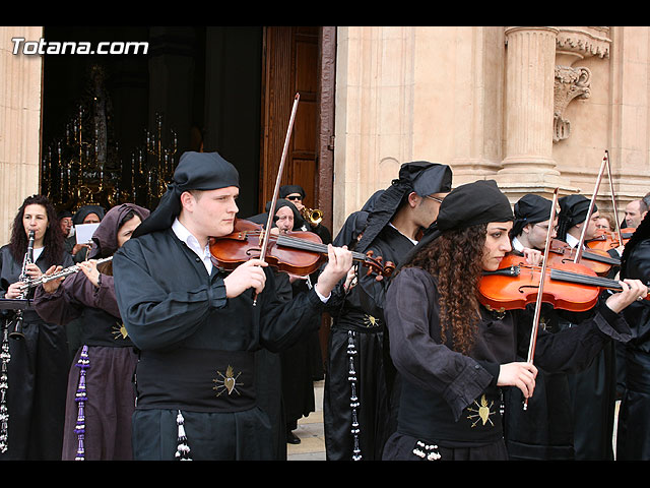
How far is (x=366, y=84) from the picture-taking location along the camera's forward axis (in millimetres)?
8289

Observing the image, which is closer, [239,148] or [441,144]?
[441,144]

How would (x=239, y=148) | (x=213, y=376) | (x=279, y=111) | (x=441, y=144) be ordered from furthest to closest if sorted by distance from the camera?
(x=239, y=148), (x=279, y=111), (x=441, y=144), (x=213, y=376)

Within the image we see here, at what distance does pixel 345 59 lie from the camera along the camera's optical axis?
8.27 meters

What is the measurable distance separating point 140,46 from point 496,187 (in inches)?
635

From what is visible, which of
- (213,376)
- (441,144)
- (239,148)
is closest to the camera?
(213,376)

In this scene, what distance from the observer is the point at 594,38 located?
28.8 ft

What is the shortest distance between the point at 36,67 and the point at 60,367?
2.74 m

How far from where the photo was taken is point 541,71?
830cm

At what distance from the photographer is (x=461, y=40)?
27.1 ft

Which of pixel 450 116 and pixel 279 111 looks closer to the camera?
pixel 450 116

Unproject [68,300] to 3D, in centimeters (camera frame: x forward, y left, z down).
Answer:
(486, 152, 33)

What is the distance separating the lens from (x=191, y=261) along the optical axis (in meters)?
3.18

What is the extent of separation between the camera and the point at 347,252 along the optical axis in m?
3.20

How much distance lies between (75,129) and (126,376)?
1126cm

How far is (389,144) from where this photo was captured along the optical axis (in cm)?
827

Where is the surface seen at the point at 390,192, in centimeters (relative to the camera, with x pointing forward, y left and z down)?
(479, -38, -30)

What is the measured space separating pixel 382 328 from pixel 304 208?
355cm

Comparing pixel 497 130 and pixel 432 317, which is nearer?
pixel 432 317

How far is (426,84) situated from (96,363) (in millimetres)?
4744

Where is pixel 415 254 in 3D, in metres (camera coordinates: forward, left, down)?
(3.23, -0.36, 0.04)

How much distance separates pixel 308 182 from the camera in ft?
33.0

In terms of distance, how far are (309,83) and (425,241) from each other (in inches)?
283
